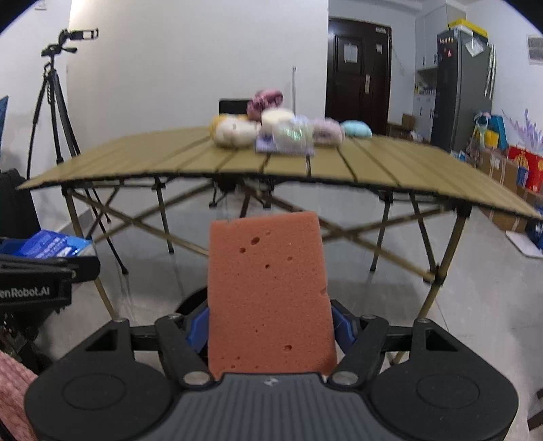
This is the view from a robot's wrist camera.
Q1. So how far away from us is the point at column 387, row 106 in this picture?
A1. That's 337.2 cm.

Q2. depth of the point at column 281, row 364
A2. Roughly 11.1 cm from the viewpoint.

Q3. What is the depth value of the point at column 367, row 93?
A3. Its depth is about 332.6 cm.

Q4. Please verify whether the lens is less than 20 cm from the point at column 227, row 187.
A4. no

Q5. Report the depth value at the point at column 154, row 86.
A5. That's 166.8 cm.

